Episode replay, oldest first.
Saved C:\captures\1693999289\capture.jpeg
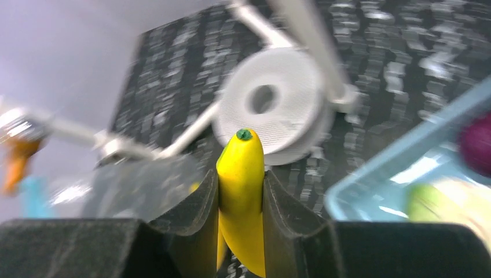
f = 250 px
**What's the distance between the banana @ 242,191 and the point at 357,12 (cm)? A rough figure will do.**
46 cm

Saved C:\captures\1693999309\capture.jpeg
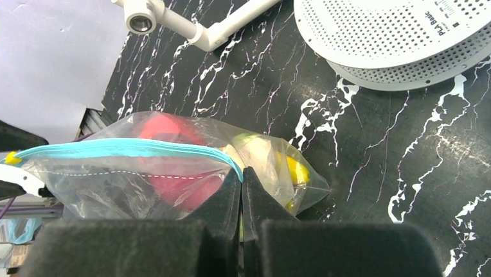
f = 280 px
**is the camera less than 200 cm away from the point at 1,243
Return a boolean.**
true

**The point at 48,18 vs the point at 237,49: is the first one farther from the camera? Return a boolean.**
true

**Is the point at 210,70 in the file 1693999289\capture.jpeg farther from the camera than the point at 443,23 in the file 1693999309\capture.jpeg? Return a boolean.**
true

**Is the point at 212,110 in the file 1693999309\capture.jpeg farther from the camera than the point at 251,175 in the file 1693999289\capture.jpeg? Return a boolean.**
true

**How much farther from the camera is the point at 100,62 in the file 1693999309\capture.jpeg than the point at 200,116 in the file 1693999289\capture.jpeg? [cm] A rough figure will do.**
14 cm

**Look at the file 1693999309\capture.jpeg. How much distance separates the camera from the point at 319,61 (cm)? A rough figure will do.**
35 cm

